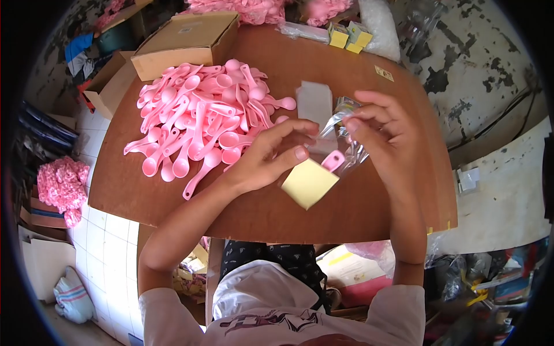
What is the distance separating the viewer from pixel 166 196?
292 millimetres

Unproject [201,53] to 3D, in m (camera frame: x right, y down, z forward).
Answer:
(-0.192, -0.287, 0.304)

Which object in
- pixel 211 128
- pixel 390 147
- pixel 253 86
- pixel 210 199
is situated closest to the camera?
pixel 390 147

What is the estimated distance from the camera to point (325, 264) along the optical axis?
1.096m

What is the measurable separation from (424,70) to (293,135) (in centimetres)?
177.4

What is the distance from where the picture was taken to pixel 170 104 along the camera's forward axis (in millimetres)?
285

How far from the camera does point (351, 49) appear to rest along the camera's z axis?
55.3 centimetres

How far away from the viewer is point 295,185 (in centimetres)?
26.7

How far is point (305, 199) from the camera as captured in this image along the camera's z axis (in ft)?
0.922

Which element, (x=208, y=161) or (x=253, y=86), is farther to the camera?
(x=253, y=86)

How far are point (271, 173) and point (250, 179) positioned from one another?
0.031 metres

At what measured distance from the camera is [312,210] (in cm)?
34.1

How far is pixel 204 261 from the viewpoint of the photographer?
0.795 metres

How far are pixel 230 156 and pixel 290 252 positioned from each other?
0.302 m

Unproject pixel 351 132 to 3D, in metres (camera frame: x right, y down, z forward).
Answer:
(0.075, -0.051, 0.185)

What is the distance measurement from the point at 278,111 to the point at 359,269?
106.9cm

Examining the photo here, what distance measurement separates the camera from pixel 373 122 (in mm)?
198

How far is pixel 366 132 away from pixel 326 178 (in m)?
0.086

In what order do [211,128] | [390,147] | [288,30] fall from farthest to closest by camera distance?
1. [288,30]
2. [211,128]
3. [390,147]

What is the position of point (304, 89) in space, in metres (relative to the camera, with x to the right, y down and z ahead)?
(0.048, -0.217, 0.401)

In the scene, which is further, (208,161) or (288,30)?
(288,30)

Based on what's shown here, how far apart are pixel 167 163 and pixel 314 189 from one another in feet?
0.936

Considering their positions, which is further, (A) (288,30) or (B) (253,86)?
(A) (288,30)
